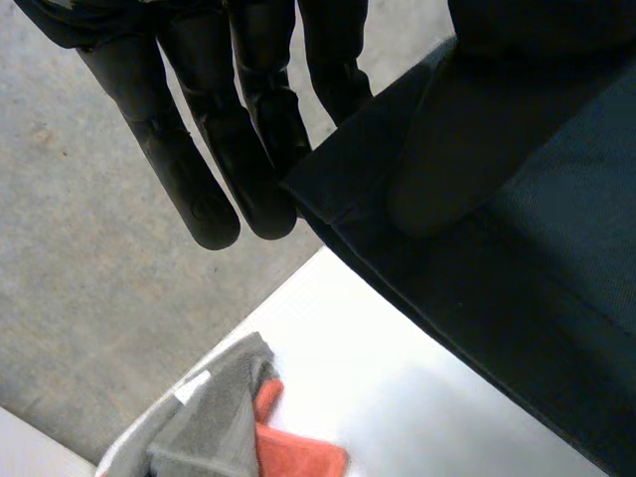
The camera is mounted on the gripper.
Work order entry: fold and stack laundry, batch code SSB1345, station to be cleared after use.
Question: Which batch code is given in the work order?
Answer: The batch code is SSB1345.

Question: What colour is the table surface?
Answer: The table surface is white.

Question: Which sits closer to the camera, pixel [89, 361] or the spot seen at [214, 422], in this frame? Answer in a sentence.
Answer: It looks like the spot seen at [214, 422] is nearer.

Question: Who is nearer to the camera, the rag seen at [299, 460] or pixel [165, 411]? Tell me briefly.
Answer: Closer: the rag seen at [299, 460]

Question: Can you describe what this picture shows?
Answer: A black robotic hand holds the edge of a dark cloth over a white surface, with grey and red fabric lying nearby and a concrete floor below.

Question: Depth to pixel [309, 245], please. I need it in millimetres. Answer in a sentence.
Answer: I'd say 709 mm.

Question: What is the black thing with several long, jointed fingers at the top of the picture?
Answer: It is a robotic hand.

